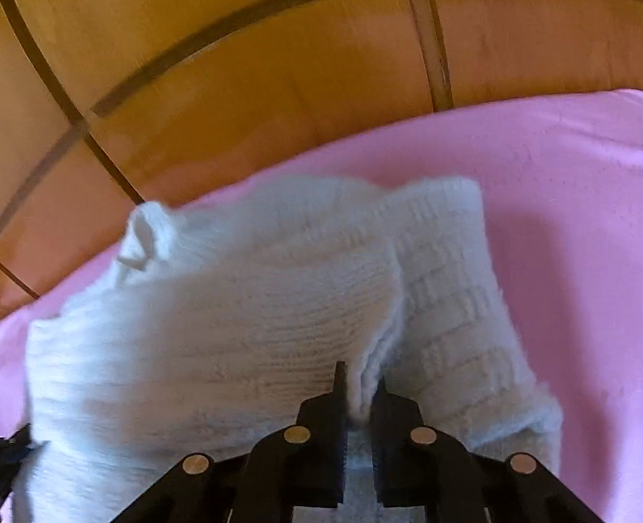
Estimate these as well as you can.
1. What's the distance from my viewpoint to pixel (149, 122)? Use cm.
29.2
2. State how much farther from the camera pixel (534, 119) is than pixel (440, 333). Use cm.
12.8
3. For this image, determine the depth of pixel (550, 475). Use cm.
5.0
